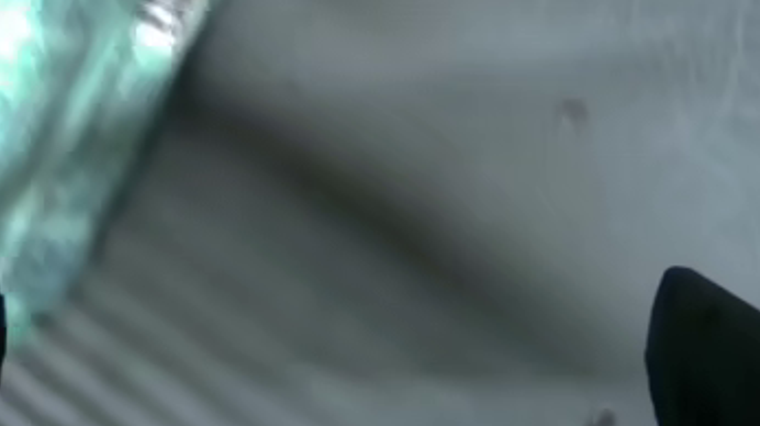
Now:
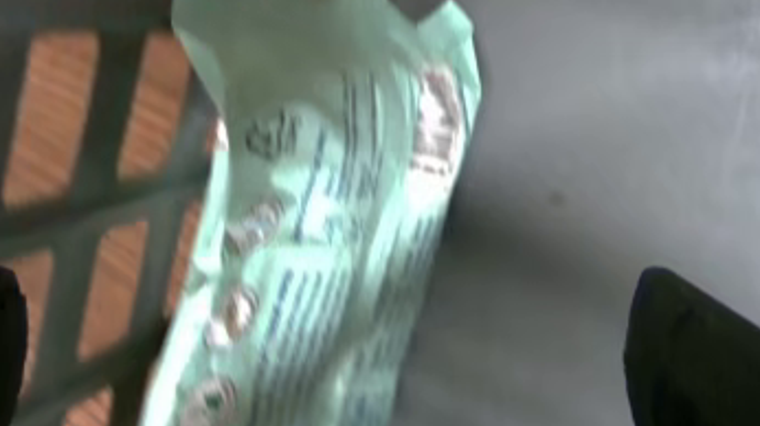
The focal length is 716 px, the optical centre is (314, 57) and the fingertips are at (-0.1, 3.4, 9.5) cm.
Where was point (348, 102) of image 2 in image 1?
out of view
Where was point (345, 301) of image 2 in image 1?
[37, 137]
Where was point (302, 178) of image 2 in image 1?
out of view
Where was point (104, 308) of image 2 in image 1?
out of view
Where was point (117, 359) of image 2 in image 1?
out of view
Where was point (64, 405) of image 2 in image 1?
out of view
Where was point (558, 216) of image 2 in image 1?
[289, 106]
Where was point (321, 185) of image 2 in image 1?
[19, 3]
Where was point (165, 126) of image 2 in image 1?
out of view
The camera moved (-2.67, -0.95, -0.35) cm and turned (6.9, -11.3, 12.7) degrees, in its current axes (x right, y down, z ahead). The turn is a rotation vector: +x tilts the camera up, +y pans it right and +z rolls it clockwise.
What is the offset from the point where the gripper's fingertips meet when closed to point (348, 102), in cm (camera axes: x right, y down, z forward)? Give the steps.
Same point in image 1: out of view, so can't triangulate
Estimated depth ≈ 13.6 cm
Right of the camera = (x − centre x) × depth / focal length = (348 − 314) × 13.6 / 716 = 0.6 cm
Down from the camera = (y − centre y) × depth / focal length = (102 − 57) × 13.6 / 716 = 0.9 cm
Offset = (right, down, depth) − fingertips = (0.6, 0.9, 13.6) − (-0.1, 3.4, 9.5) = (0.7, -2.5, 4.1) cm
Between the fingers? no
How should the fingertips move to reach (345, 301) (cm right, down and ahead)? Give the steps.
Same point in image 1: (37, 137)
Lens distortion: small
With the camera's turn undone = (37, 137) rotated by (-6.9, 11.3, -12.7) degrees = (217, 262)
Disparity in x = 217 − 345 = -128 px
Pixels from centre = 217 − 314 = -97 px
Depth = (focal length × move right − pixels from centre × move ahead) / disparity = (716 × (-2.67) − (-97) × (-0.35)) / (-128) = (-1911.72 − 33.95) / (-128) = -1945.67 / (-128) = 15.2 cm
Right of the camera = (x − centre x) × depth / focal length = (345 − 314) × 15.2 / 716 = 0.7 cm
Down from the camera = (y − centre y) × depth / focal length = (301 − 57) × 15.2 / 716 = 5.2 cm
Offset = (right, down, depth) − fingertips = (0.7, 5.2, 15.2) − (-0.1, 3.4, 9.5) = (0.8, 1.8, 5.7) cm
Between the fingers? no
